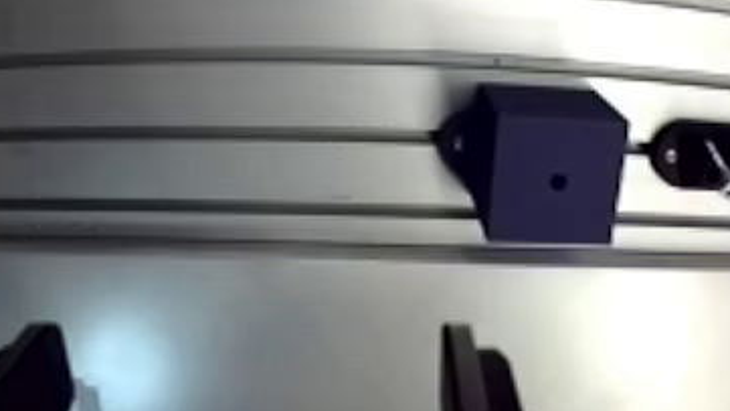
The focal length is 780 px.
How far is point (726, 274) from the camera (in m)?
0.517
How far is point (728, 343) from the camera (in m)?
0.543
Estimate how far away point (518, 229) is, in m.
0.431
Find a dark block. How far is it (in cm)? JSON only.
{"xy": [534, 140], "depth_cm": 41.0}
